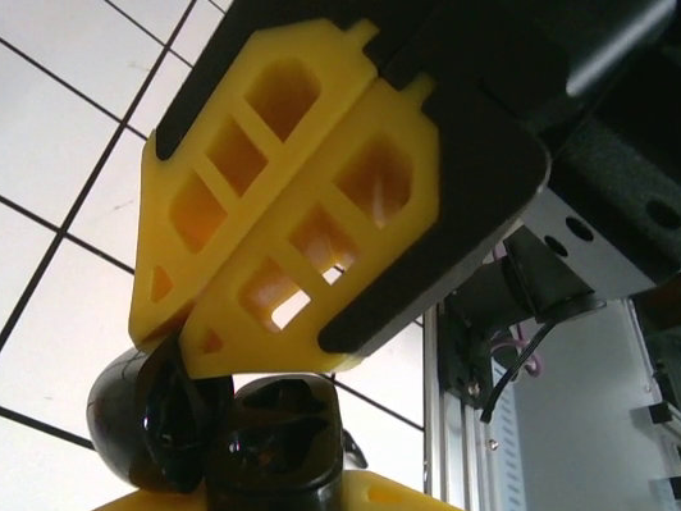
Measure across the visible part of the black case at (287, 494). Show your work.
True size ≈ 1.9 cm
Opposite edges: (207, 497), (344, 492)
Apparent size = sqrt((344 - 207)^2 + (497 - 492)^2) = 137 px
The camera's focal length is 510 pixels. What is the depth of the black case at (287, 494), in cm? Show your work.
Depth = focal length * true size / apparent size = 510 * 1.9 / 137 = 7.1 cm
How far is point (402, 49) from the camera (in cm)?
6.6
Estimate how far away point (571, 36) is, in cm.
5.8
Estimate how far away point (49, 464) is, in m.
0.225
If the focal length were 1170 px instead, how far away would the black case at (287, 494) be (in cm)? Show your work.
Depth = focal length * true size / apparent size = 1170 * 1.9 / 137 = 16.2 cm
